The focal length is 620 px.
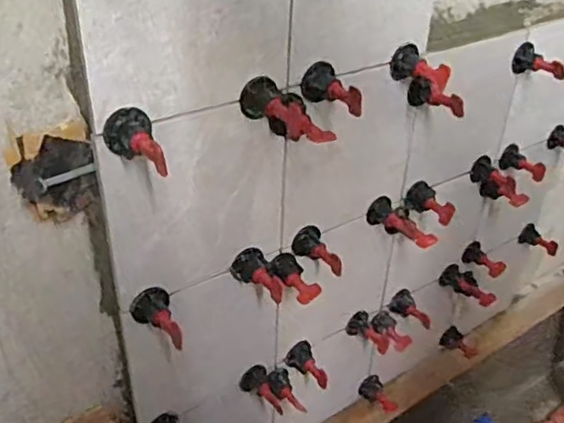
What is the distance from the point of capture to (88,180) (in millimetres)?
420

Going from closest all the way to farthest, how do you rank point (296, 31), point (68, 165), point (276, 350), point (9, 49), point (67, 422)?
point (9, 49) < point (68, 165) < point (296, 31) < point (67, 422) < point (276, 350)

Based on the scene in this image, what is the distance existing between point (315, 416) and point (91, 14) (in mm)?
557

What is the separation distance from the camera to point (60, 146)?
389 millimetres

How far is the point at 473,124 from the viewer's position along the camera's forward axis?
0.656 metres

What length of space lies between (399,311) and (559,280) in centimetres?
47.1

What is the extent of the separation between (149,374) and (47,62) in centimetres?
27.5

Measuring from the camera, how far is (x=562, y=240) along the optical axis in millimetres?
998

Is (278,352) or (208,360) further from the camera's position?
(278,352)

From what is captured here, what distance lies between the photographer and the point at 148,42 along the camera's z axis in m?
0.387

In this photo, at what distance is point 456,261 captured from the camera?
772 millimetres

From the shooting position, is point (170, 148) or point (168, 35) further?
point (170, 148)

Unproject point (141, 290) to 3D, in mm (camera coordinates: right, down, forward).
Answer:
(-106, 60, 474)

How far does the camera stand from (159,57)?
39.6 cm

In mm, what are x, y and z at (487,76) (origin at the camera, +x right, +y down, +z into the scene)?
(210, -137, 633)

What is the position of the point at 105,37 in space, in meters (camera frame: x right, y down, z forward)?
(-0.101, -0.100, 0.369)

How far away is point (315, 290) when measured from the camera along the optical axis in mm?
541

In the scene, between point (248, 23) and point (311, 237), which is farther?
point (311, 237)

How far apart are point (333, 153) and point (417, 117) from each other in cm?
10.4

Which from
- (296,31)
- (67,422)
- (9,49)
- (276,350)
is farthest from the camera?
(276,350)

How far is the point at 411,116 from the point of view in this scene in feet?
1.900

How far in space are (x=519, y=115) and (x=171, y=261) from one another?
43.8 cm

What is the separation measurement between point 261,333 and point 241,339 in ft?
0.080
